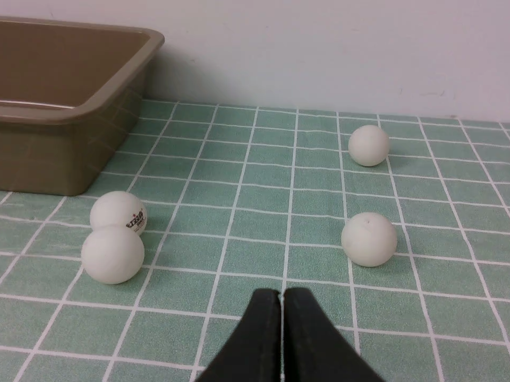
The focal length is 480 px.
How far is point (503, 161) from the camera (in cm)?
50.3
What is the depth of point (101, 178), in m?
0.442
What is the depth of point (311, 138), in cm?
52.6
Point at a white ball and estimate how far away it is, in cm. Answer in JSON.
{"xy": [370, 234], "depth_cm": 34.4}
